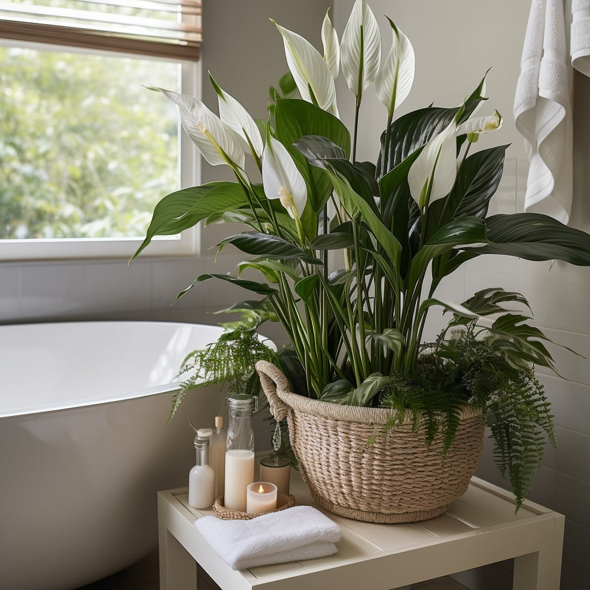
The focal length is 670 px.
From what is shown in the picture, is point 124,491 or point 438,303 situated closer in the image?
point 438,303

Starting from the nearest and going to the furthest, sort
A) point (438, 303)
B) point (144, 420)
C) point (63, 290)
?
point (438, 303) → point (144, 420) → point (63, 290)

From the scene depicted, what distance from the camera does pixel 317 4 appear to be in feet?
10.0

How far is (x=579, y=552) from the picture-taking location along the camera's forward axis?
1.83 meters

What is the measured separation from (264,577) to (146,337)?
5.06 ft

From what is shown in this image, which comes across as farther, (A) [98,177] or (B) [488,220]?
(A) [98,177]

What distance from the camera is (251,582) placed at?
1.14m

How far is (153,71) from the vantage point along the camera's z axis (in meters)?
2.90

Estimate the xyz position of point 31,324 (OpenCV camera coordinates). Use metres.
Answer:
(-0.98, 0.11, 2.48)

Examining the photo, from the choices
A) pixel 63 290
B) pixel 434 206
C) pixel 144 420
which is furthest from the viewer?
pixel 63 290

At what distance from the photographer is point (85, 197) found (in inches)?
114

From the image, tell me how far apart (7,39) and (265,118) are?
107 centimetres

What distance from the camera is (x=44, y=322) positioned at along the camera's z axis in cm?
259

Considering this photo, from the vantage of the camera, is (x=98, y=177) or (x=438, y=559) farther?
(x=98, y=177)

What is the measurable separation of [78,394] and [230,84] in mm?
1432

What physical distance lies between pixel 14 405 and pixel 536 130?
1.99m

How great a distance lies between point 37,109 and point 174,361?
121 centimetres

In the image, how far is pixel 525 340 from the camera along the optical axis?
1273 millimetres

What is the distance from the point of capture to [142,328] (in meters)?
2.58

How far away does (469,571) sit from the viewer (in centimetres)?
215

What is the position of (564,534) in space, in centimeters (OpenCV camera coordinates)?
(75, 67, 187)

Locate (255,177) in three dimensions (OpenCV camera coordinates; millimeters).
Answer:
(-175, -523, 2969)

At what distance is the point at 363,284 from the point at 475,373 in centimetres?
28
